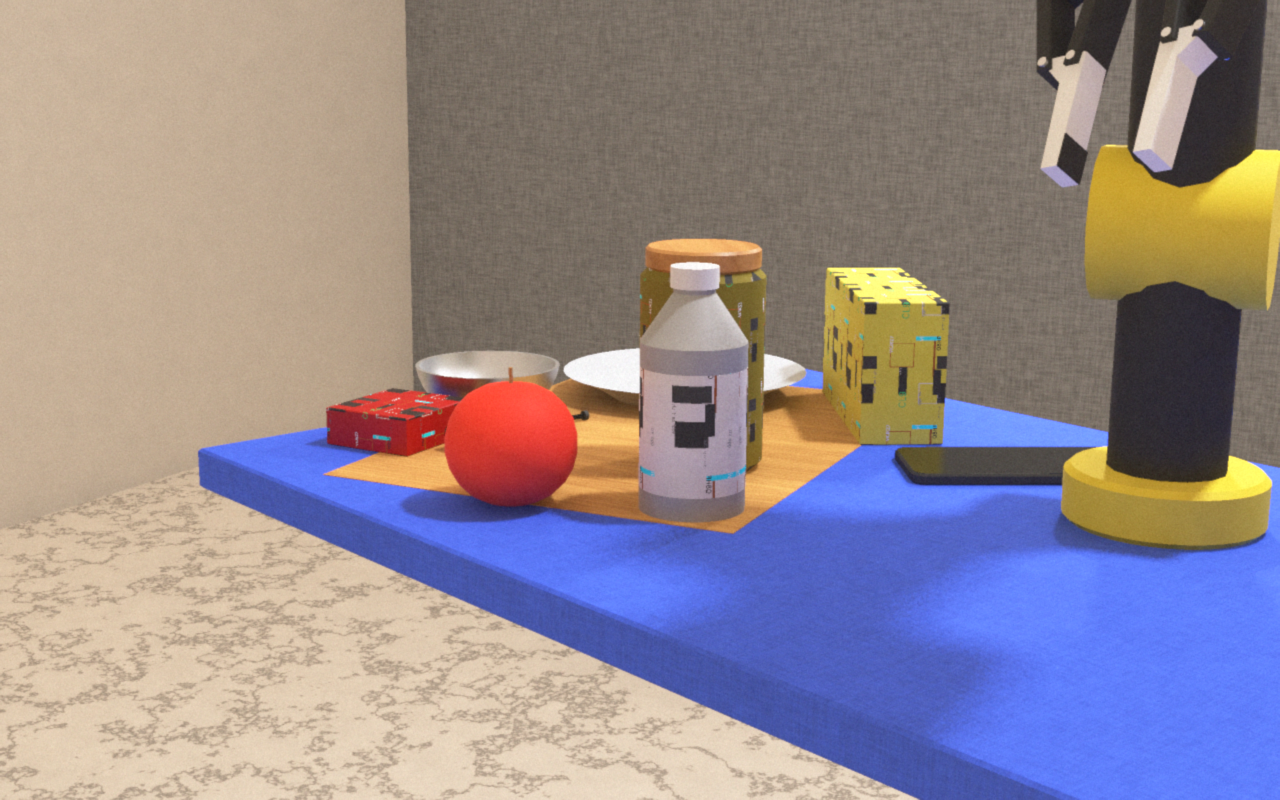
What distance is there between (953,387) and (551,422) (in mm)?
3861

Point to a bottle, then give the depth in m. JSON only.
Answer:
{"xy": [693, 404], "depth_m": 1.011}

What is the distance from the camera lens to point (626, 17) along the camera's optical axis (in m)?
5.038

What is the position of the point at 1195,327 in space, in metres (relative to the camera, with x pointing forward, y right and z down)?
(0.975, 0.324, -0.042)

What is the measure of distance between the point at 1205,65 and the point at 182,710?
2.702 metres

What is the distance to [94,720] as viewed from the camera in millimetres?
3023

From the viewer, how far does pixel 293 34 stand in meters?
4.938

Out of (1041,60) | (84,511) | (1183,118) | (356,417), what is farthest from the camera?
(84,511)

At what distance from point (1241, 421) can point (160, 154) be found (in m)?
2.974

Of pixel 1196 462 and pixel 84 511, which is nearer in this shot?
pixel 1196 462

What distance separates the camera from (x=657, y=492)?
1031 mm

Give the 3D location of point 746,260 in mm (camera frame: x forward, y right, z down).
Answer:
(1105, 70, -92)

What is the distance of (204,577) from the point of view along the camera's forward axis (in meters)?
3.814

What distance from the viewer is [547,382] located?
4.205 ft

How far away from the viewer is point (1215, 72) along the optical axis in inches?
36.92

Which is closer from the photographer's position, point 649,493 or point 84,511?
point 649,493

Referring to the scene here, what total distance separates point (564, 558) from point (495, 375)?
0.417 metres

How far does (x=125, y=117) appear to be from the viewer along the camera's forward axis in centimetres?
438.6
